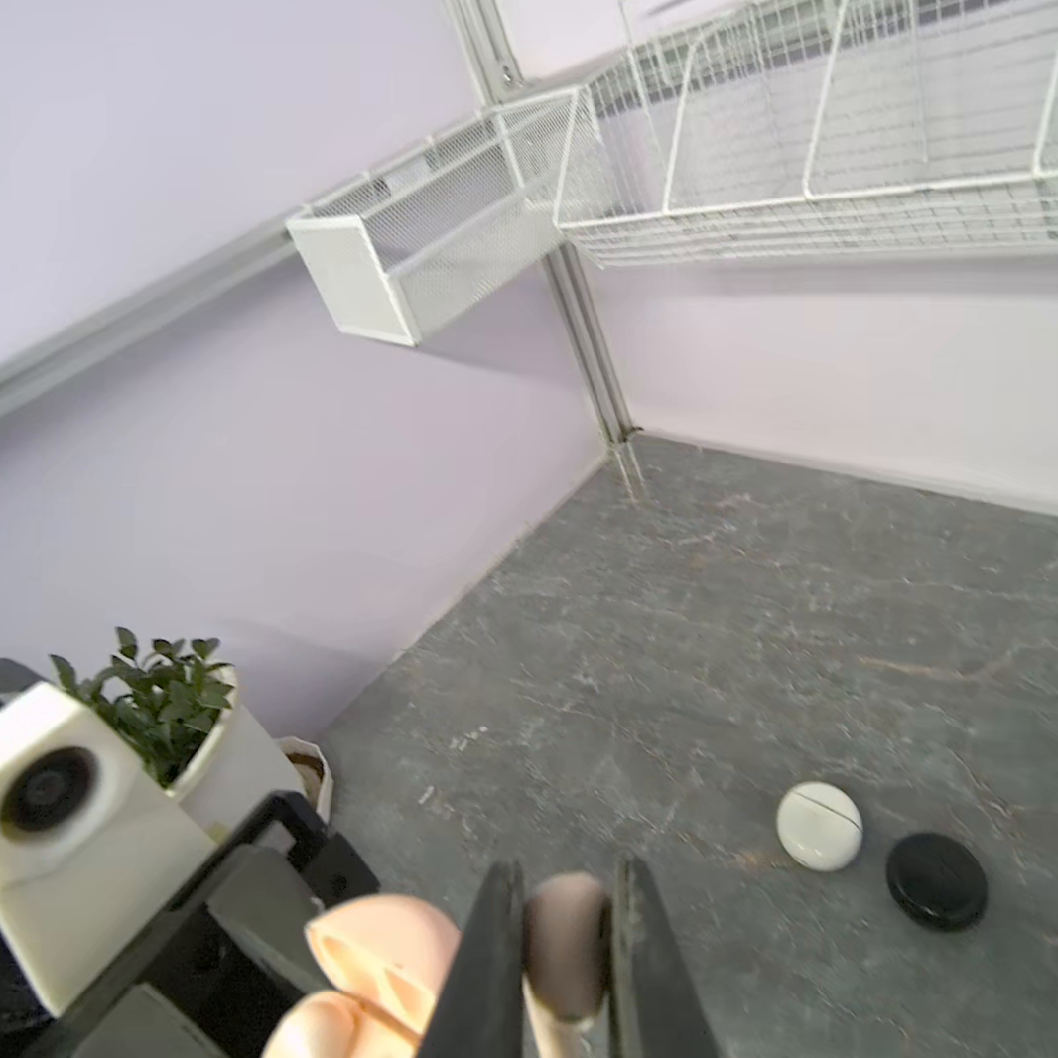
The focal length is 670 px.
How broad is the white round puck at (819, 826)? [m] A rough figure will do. It's about 0.05 m across.
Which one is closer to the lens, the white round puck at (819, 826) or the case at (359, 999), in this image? The closer one is the case.
